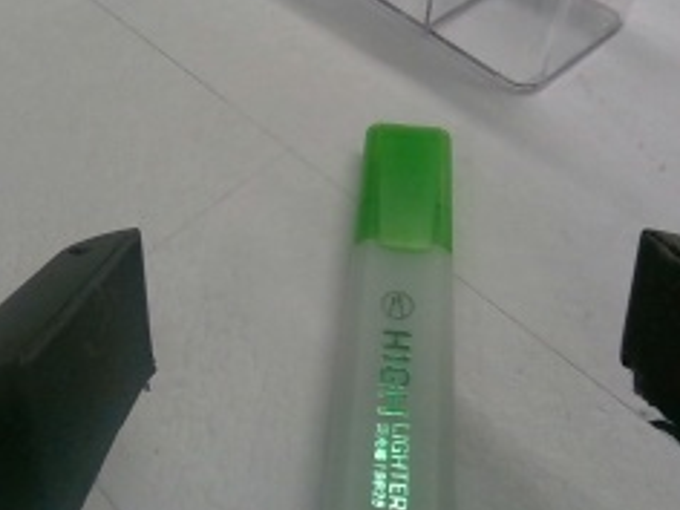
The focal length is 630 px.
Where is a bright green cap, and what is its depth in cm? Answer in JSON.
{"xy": [404, 171], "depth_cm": 16.2}
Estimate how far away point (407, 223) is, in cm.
15.3
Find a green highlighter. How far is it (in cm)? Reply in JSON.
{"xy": [387, 485], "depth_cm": 11.9}
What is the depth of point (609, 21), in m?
0.220
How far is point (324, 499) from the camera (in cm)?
12.2
